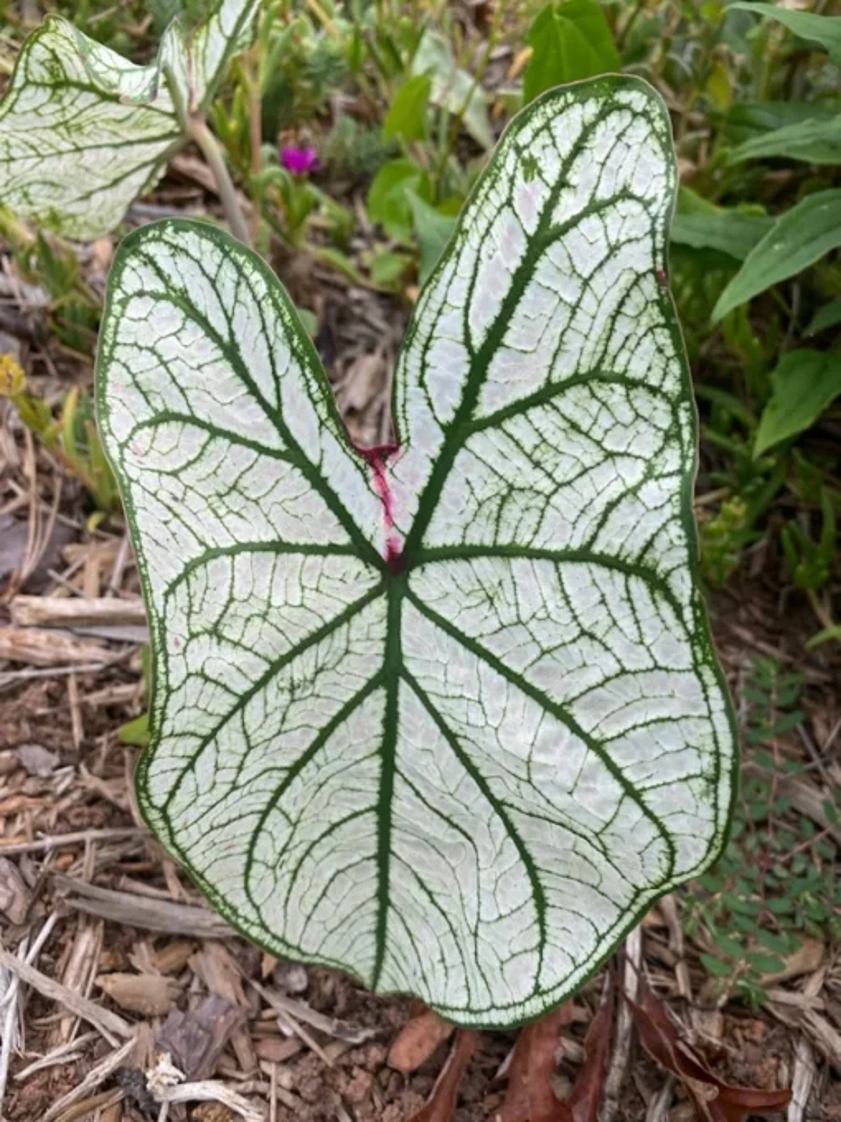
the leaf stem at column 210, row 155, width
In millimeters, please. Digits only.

5

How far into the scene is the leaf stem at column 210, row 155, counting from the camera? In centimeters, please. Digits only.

45.9

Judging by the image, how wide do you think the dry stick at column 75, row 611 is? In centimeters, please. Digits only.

0.9

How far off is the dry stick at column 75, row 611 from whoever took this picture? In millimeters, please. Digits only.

499

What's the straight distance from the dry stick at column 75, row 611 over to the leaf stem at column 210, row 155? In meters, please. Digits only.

0.146

